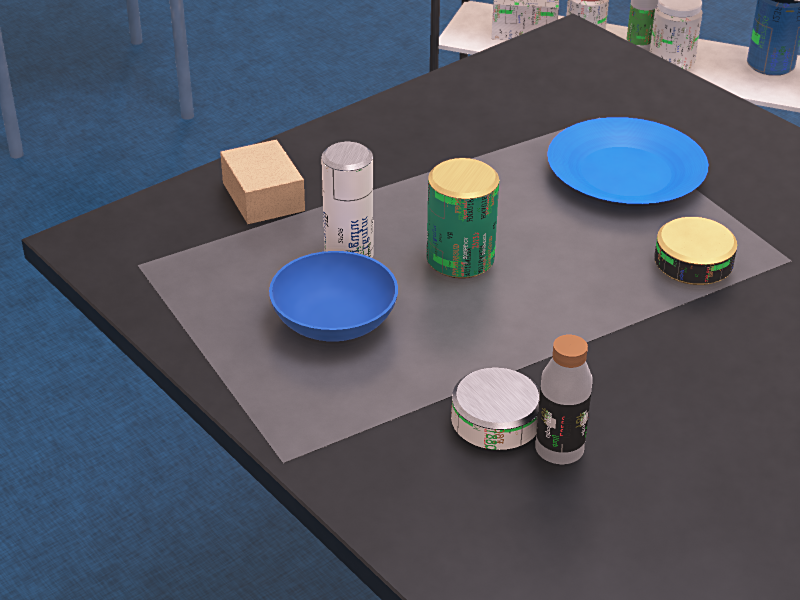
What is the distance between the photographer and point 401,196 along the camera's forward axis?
1.645 m

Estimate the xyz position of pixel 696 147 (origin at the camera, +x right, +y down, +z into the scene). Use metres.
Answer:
(0.353, -0.182, 1.695)

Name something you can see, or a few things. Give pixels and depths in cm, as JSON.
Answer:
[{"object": "can", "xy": [695, 250], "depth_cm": 150.7}, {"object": "box", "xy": [262, 181], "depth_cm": 158.9}]

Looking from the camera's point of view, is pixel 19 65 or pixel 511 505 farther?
pixel 19 65

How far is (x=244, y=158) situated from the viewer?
1627mm

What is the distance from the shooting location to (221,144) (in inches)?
120.43

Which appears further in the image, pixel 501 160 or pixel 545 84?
pixel 545 84

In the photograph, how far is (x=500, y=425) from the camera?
129.6cm

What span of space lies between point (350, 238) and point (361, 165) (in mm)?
88

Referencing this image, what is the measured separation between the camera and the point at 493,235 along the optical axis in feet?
4.949

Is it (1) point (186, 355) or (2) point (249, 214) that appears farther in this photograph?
(2) point (249, 214)

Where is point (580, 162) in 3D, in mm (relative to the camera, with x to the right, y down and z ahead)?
(215, -164, 1696)

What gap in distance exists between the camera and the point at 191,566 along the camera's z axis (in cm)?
212.8

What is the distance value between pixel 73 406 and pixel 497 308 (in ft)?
3.746

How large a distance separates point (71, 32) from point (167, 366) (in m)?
2.241

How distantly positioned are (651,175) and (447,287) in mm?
325

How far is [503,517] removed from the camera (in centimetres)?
125.2

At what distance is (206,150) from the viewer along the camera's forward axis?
9.972 ft
